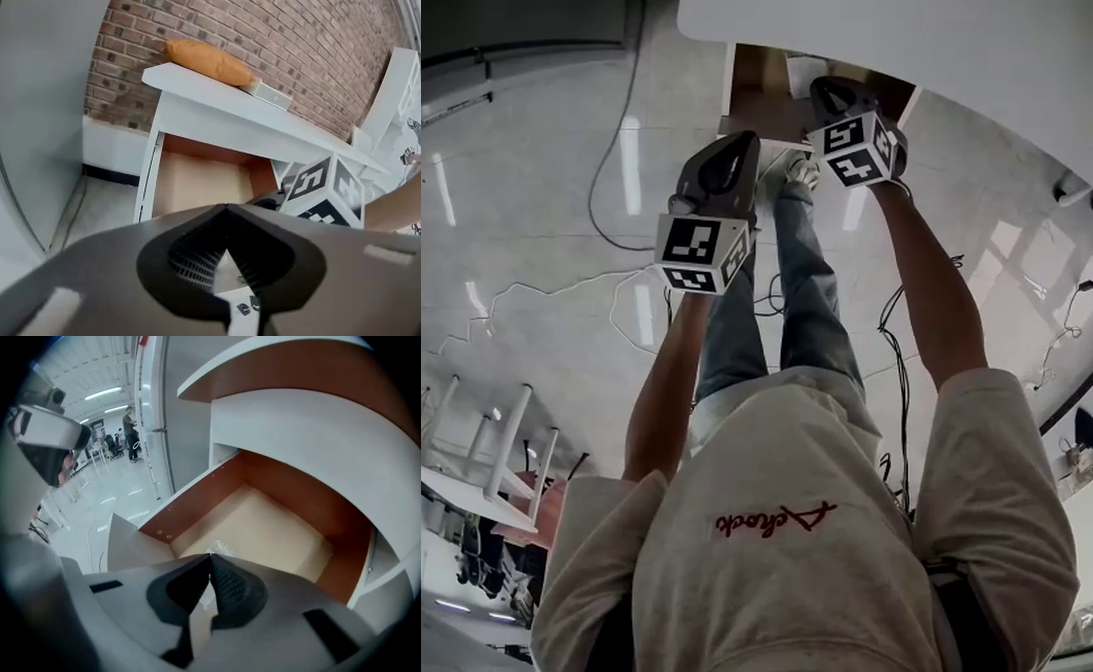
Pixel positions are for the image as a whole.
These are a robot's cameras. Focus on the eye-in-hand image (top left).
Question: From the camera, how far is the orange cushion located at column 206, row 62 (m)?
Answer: 0.494 meters

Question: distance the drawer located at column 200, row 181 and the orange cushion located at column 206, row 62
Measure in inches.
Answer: 17.2 inches

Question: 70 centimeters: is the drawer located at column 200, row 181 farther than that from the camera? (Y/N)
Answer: N

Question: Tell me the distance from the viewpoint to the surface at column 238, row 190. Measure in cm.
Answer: 44.2 centimeters

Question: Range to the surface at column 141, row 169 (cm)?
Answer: 89.5 centimeters

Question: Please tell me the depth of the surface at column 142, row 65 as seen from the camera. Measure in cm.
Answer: 58.4 centimeters

